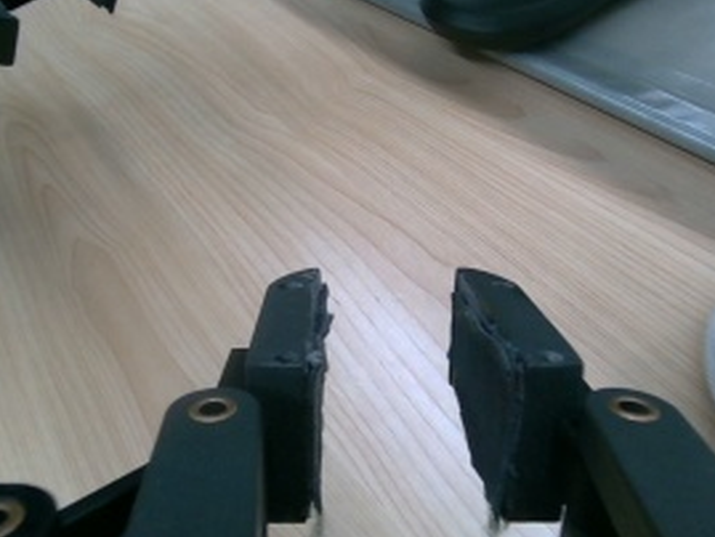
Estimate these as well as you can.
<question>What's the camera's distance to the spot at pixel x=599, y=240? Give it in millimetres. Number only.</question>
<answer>248</answer>
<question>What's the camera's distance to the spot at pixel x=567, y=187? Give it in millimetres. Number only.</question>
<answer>270</answer>
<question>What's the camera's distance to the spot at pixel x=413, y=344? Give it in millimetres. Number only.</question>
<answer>231</answer>
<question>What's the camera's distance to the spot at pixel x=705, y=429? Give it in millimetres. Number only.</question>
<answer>193</answer>
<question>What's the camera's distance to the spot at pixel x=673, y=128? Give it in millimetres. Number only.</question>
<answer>273</answer>
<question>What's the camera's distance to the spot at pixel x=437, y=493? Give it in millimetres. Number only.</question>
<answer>194</answer>
